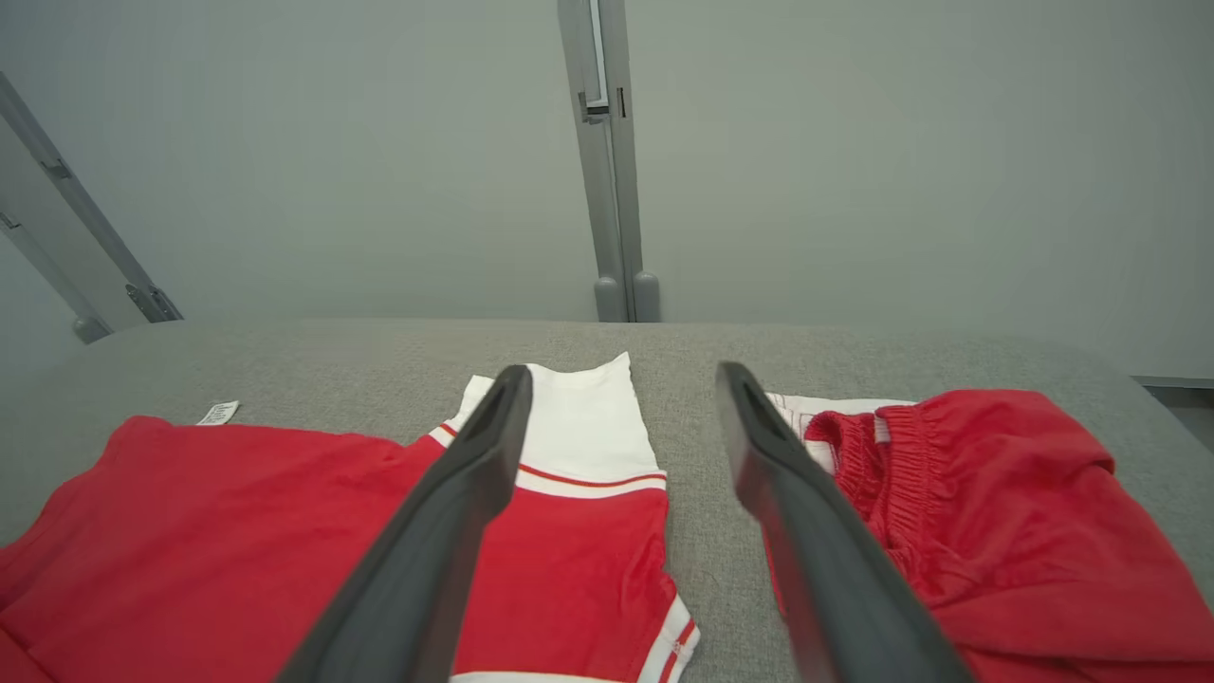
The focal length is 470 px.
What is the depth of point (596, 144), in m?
0.550
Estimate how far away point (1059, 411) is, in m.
0.239
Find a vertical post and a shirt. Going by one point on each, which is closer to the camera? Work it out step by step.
Vertical post: pixel (607, 189), depth: about 58.4 cm
Shirt: pixel (284, 512), depth: about 25.5 cm
Depths: 25.5 < 58.4
Answer: shirt
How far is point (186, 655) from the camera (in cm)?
19.1
